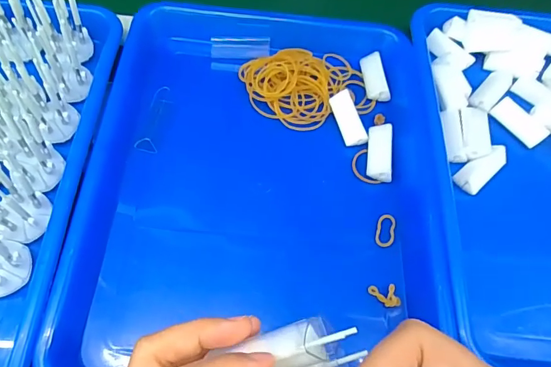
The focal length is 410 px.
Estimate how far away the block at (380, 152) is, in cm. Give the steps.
Opposite edges: (382, 124), (381, 182)
True span ≈ 4.7 cm
Apparent span = √((382 − 381)² + (182 − 124)²) = 58 px
Distance from the camera = focal length × true span ÷ apparent span = 410 × 4.7 ÷ 58 = 33.2 cm
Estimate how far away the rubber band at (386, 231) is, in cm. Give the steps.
Opposite edges: (388, 213), (382, 248)
True span ≈ 2.6 cm
Apparent span = √((388 − 382)² + (248 − 213)²) = 36 px
Distance from the camera = focal length × true span ÷ apparent span = 410 × 2.6 ÷ 36 = 29.6 cm
